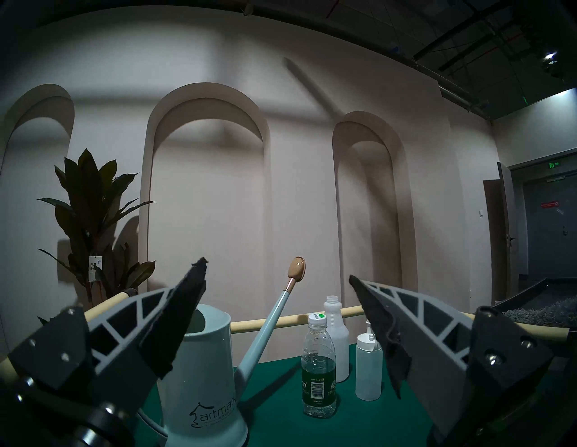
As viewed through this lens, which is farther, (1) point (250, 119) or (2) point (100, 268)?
(1) point (250, 119)

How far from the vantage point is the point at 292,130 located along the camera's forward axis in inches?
61.76

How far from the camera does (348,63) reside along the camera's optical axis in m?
1.847

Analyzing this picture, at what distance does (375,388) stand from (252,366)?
0.797 ft

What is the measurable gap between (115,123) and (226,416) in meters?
1.593

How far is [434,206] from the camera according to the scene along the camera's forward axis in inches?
77.20

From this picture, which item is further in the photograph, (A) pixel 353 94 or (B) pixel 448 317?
(A) pixel 353 94

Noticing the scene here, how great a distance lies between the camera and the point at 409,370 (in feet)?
0.220

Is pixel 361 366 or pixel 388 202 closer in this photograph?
pixel 361 366

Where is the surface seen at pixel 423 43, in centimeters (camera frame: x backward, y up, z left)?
(-281.8, 283.4, -222.1)

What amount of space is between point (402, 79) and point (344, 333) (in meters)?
2.620

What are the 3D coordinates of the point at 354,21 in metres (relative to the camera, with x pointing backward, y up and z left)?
(-2.565, 2.776, -0.977)

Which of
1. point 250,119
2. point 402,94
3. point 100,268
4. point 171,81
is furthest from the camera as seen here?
point 402,94

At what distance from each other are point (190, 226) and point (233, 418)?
1.321 metres

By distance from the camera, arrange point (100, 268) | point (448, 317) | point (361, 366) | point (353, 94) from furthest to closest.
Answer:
point (353, 94) > point (100, 268) > point (361, 366) > point (448, 317)

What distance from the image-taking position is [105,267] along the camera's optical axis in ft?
3.278

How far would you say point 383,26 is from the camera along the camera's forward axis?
105.28 inches

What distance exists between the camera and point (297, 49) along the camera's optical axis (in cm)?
168.9

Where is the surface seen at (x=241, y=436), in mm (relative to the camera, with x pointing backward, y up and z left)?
(-271, -321, 64)

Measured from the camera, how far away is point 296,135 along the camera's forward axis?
1573 millimetres

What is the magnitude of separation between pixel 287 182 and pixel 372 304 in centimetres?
145.0

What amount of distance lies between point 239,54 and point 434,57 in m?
3.087

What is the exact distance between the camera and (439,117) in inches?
85.84
